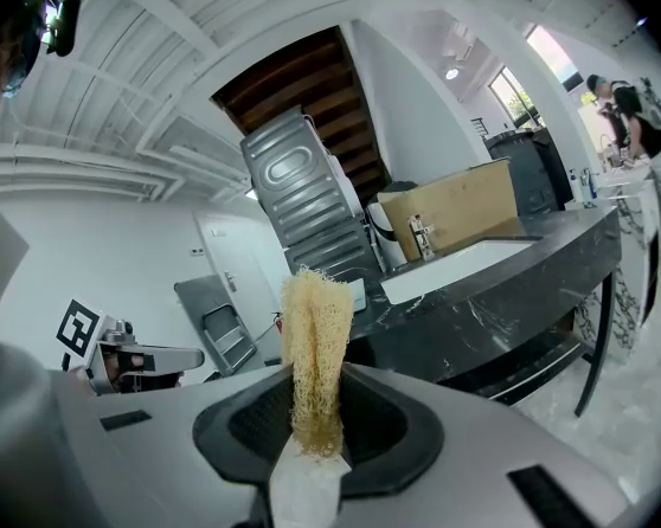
The spot at pixel (x=162, y=210): more than 1 m from the lens or not?
=> Yes.
At what distance from the camera does the spot at pixel (x=242, y=229) appear in metres?
=> 3.21 m.
Which lies at a shorter distance from the camera: the sponge at (x=315, y=354) or the spot at pixel (x=264, y=243)?
=> The sponge at (x=315, y=354).
